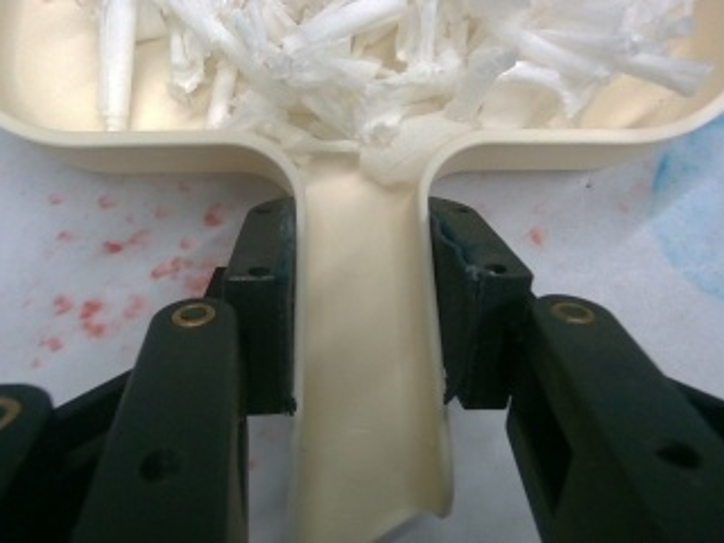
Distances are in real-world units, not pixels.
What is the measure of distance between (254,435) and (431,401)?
3.7 cm

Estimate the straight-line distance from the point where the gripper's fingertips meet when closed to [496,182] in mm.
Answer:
41

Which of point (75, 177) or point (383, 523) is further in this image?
point (75, 177)

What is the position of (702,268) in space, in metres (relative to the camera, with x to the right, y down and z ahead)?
(0.082, -0.001, 0.123)

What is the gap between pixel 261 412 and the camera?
0.252ft

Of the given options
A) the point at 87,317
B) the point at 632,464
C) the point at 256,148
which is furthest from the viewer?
the point at 87,317

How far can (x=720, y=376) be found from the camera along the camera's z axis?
0.118 metres

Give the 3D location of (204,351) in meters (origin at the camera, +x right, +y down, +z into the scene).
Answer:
(-0.020, 0.010, 0.062)

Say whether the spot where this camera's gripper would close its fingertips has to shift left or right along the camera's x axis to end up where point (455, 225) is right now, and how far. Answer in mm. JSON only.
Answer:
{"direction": "right", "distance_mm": 18}

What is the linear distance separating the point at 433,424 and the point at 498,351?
2.6 cm

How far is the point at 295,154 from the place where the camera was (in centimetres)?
10.3

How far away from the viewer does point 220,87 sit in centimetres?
10.1

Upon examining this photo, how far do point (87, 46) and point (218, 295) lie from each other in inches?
2.77

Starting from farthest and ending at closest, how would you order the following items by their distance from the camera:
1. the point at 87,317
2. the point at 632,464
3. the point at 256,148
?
the point at 87,317
the point at 256,148
the point at 632,464

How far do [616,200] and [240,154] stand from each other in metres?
0.092

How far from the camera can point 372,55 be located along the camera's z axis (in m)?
0.105

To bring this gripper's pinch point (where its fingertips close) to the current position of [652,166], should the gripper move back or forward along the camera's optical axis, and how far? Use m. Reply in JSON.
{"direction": "forward", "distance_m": 0.020}

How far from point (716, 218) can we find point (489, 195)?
0.057 meters

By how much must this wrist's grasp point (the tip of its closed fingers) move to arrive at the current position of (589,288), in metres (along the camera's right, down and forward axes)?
(0.056, 0.009, 0.012)

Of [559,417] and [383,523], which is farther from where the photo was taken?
[383,523]

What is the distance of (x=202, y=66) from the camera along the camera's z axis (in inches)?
4.05

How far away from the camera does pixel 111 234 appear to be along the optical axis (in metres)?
0.114

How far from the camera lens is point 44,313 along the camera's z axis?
4.30 inches

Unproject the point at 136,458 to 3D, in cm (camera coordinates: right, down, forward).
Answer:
(-2.2, 1.9, 4.7)

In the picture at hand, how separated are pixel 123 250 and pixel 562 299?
0.312 feet

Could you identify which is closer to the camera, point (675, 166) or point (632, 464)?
point (632, 464)

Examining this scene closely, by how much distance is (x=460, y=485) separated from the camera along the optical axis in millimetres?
107
